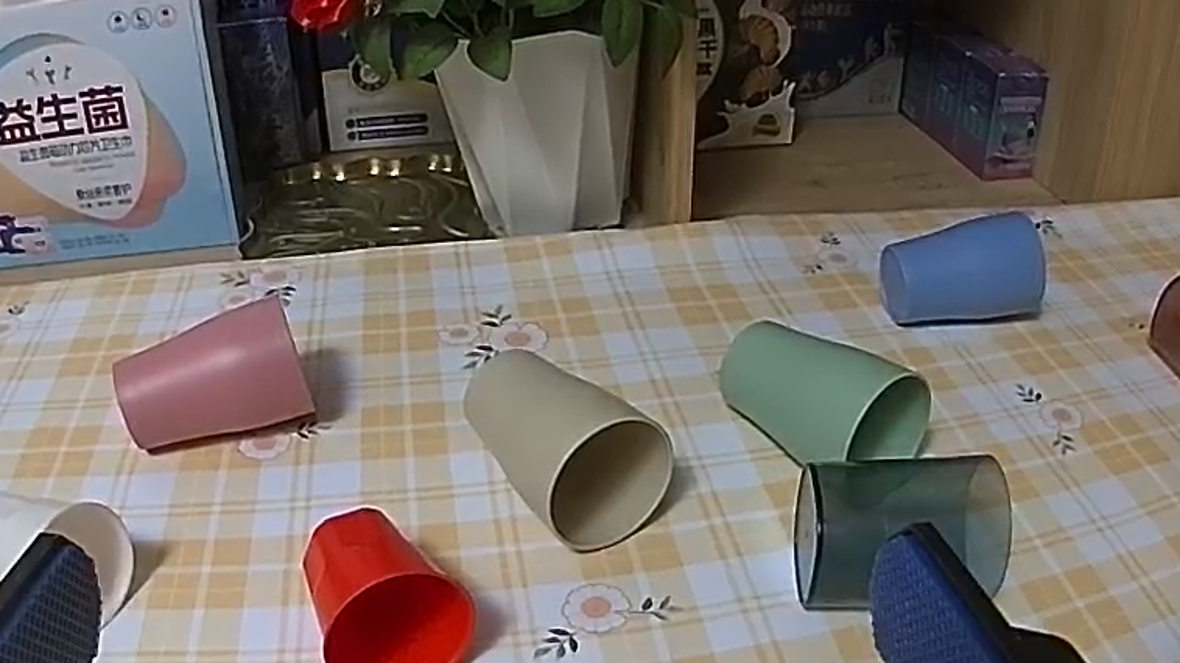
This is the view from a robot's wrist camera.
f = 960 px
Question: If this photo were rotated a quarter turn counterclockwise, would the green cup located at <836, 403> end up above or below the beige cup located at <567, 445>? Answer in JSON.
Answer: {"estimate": "above"}

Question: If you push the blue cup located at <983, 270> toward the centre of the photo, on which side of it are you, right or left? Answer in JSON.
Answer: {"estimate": "right"}

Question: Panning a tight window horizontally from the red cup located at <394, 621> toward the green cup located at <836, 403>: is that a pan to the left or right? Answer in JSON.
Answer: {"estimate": "right"}

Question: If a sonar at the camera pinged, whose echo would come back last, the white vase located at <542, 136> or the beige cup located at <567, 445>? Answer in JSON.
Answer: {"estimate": "the white vase"}

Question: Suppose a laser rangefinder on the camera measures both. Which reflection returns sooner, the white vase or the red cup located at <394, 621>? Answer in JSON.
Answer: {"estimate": "the red cup"}

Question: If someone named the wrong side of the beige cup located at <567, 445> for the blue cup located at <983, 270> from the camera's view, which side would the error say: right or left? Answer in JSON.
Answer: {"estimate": "left"}

